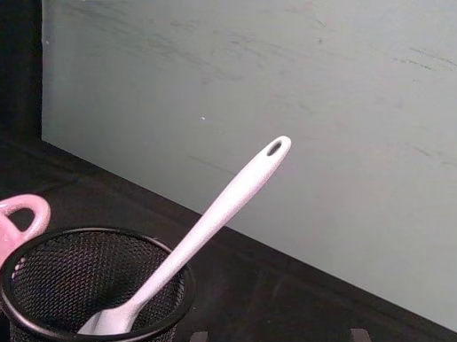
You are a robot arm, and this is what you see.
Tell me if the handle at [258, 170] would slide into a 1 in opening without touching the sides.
yes

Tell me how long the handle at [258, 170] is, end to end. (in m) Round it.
0.13

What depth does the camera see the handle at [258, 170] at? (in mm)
192

